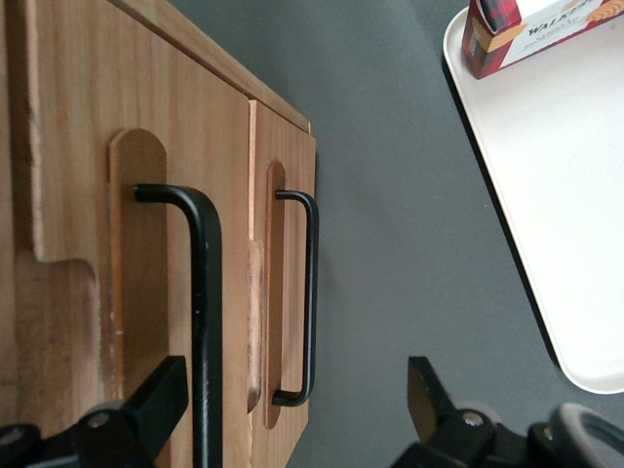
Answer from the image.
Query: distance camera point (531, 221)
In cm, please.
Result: About 35.7 cm.
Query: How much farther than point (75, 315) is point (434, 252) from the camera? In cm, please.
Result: About 25.9 cm.
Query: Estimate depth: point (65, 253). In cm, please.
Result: About 11.8 cm.
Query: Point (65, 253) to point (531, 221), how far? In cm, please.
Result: About 37.2 cm.
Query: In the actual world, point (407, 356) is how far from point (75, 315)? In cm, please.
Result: About 34.4 cm.
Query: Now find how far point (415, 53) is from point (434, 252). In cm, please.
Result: About 20.1 cm.
